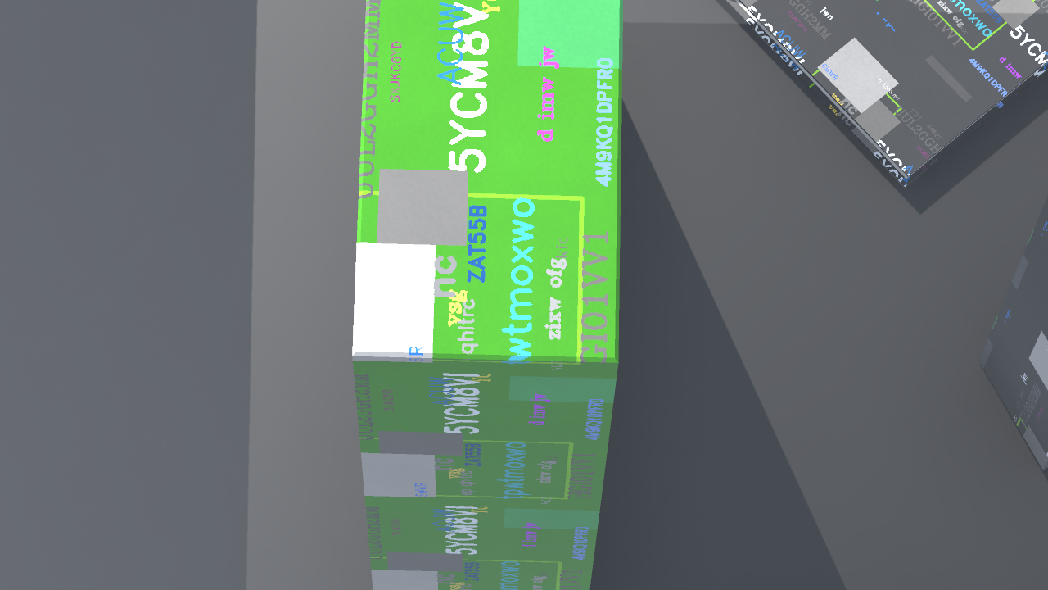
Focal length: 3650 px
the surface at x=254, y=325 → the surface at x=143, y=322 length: 3.2 cm
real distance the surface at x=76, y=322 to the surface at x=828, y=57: 23.5 cm
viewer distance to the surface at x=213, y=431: 105.4 cm
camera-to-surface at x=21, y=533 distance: 104.2 cm
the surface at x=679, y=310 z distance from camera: 106.8 cm
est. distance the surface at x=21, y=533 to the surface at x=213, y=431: 6.2 cm
